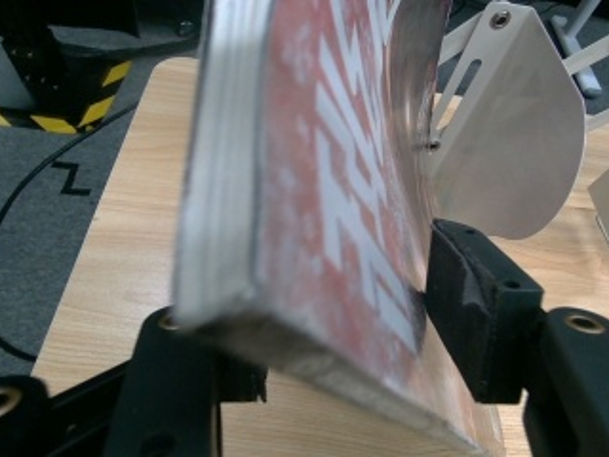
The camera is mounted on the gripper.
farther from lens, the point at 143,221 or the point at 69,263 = The point at 69,263
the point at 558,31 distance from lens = 67.2 in
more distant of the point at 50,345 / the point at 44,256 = The point at 44,256
